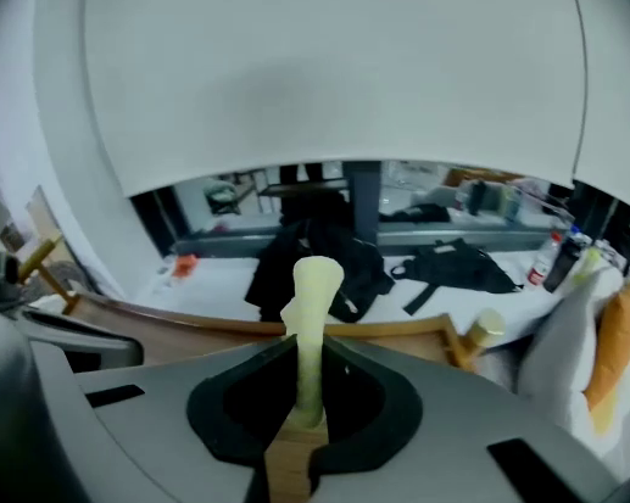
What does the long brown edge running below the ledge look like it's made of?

Wood

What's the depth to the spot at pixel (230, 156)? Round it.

~40 cm

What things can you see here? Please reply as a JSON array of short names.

["gripper", "pale rounded stick-like piece", "dark clothing", "bottles", "white ledge", "window", "wooden frame", "white cushion", "orange cushion"]

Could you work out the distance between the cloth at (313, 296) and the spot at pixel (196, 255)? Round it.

~84 cm

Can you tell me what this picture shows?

A wide-angle view from a gripper shows a pale, rounded stick-like piece in front, with dark clothing and bottles on a white window ledge beyond.

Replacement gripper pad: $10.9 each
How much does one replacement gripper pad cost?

$10.9

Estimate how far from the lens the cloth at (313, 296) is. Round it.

~11 cm

